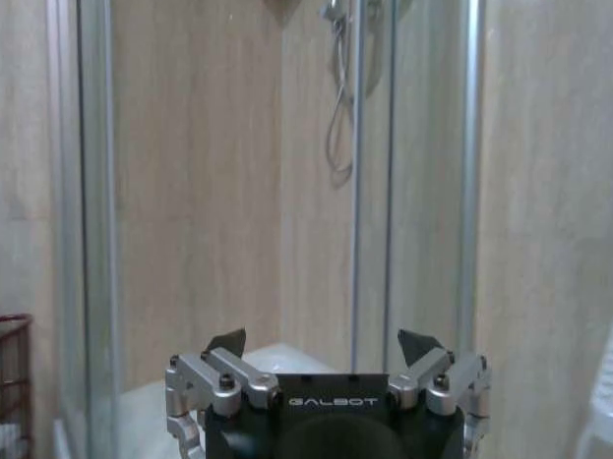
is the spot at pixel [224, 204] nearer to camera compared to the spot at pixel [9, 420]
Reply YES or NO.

NO

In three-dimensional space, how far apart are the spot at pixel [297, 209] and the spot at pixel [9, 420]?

around 1.00 metres

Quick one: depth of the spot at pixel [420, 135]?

around 0.97 metres

